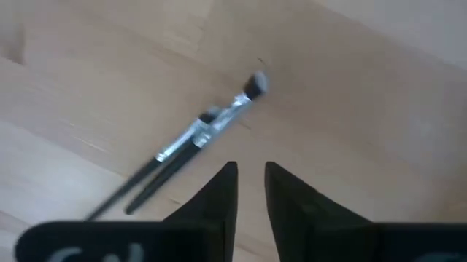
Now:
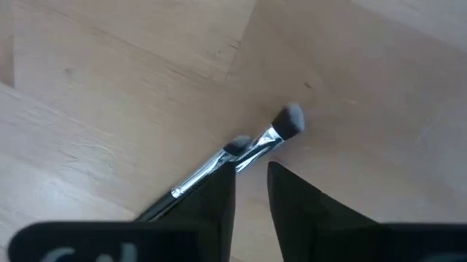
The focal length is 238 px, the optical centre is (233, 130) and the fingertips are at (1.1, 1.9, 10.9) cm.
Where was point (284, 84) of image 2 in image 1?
[242, 58]
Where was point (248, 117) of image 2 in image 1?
[215, 87]
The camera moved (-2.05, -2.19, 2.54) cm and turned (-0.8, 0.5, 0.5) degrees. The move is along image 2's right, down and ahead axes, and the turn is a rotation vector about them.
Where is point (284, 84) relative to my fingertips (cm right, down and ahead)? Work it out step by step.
In image 1: (242, 58)
Lens distortion: small
With the camera's turn undone = (242, 58) rotated by (0.8, -0.5, -0.5) degrees = (239, 54)
Parallax in x = 239 - 284 = -45 px
Pixels from centre = 239 - 233 = 6 px
Depth = (focal length * move right - pixels from centre * move ahead) / parallax = (238 * (-2.05) - 6 * 2.54) / (-45) = (-487.9 - 15.24) / (-45) = -503.14 / (-45) = 11.2 cm
Right of the camera = (x - centre x) * depth / focal length = (284 - 233) * 11.2 / 238 = 2.4 cm
Down from the camera = (y - centre y) * depth / focal length = (84 - 130) * 11.2 / 238 = -2.2 cm
From the fingertips = (right, down, depth) - fingertips = (2.4, -2.2, 11.2) - (1.1, 1.9, 10.9) = (1.3, -4.1, 0.3) cm
Between the fingers? no
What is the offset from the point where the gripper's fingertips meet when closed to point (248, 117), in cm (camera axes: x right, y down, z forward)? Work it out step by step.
In image 1: (215, 87)
Lens distortion: small
With the camera's turn undone = (215, 87) rotated by (0.8, -0.5, -0.5) degrees = (212, 84)
Parallax in x = 212 - 248 = -36 px
Pixels from centre = 212 - 233 = -21 px
Depth = (focal length * move right - pixels from centre * move ahead) / parallax = (238 * (-2.05) - (-21) * 2.54) / (-36) = (-487.9 - (-53.34)) / (-36) = -434.56 / (-36) = 12.1 cm
Right of the camera = (x - centre x) * depth / focal length = (248 - 233) * 12.1 / 238 = 0.8 cm
Down from the camera = (y - centre y) * depth / focal length = (117 - 130) * 12.1 / 238 = -0.7 cm
From the fingertips = (right, down, depth) - fingertips = (0.8, -0.7, 12.1) - (1.1, 1.9, 10.9) = (-0.3, -2.6, 1.2) cm
Between the fingers? no
